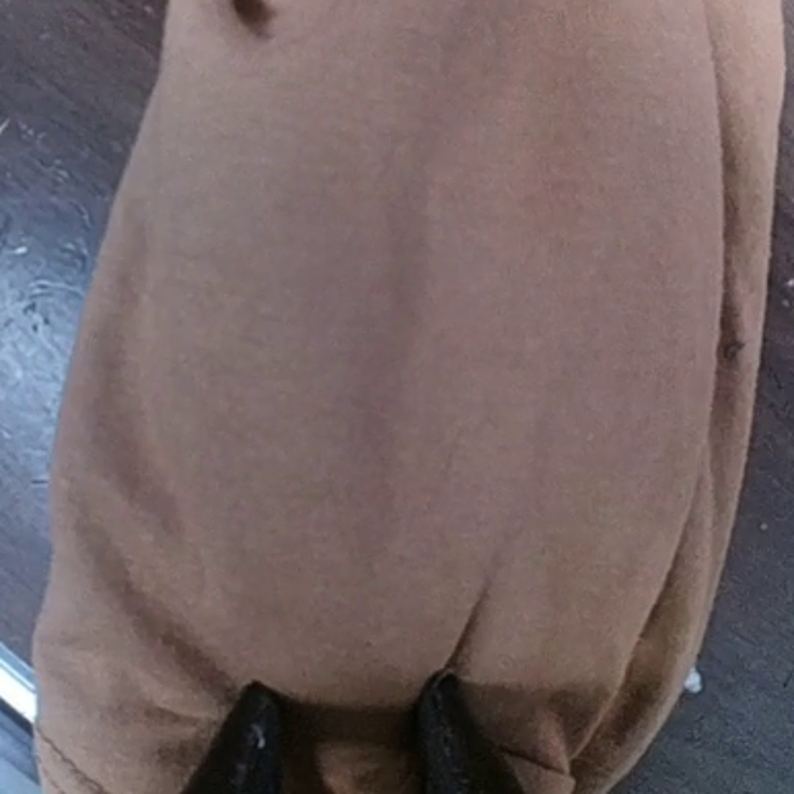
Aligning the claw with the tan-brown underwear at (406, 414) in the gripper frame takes 0.01 m right and 0.05 m up.
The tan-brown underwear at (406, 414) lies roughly 0.05 m from the fingertips.
